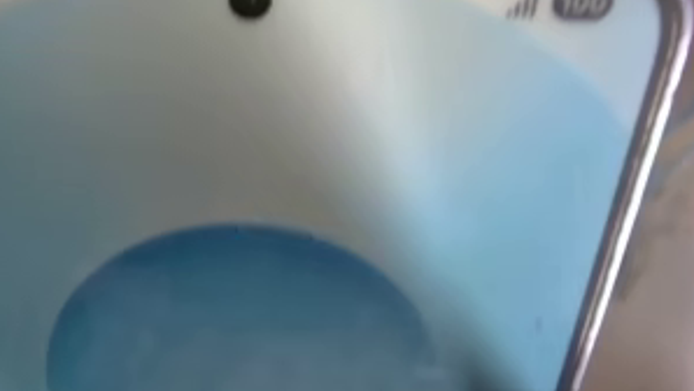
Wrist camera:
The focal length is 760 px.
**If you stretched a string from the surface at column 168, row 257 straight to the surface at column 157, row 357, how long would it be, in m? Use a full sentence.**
In the real scene, the surface at column 168, row 257 and the surface at column 157, row 357 are separated by 0.012 metres, point to point.

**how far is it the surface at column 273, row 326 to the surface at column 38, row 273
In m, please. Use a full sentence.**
The vector from the surface at column 273, row 326 to the surface at column 38, row 273 has a length of 0.024 metres.

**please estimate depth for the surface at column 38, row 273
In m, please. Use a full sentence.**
The surface at column 38, row 273 sits 0.069 metres from the camera.

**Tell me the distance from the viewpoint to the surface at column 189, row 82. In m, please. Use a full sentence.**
The z-distance from the camera to the surface at column 189, row 82 is 0.064 metres.

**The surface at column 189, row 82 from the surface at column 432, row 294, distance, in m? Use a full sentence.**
The estimated distance from the surface at column 432, row 294 to the surface at column 189, row 82 is 0.031 metres.

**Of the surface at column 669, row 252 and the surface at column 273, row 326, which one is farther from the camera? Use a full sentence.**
As for the surface at column 273, row 326 and the surface at column 669, row 252, the farther away is the surface at column 669, row 252.

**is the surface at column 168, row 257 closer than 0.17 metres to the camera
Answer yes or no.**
Yes.

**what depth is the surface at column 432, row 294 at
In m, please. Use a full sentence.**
Looking through the camera, the surface at column 432, row 294 is about 0.075 metres away.

